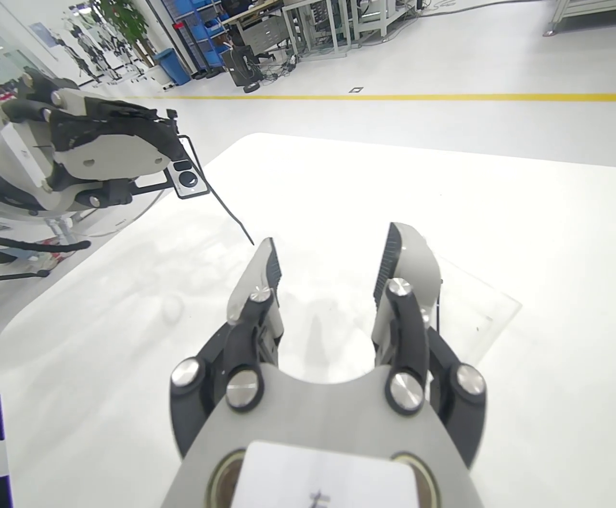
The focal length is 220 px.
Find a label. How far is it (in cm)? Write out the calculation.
Pixel: (279, 475)
Edges: (239, 474), (413, 474)
Apparent size = 413 − 239 = 174 px
Physical size ≈ 3.4 cm
Depth = focal length × physical size / apparent size = 220 × 3.4 / 174 = 4.3 cm
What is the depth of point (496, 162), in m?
0.304
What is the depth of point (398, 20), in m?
3.276
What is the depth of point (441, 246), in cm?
25.1
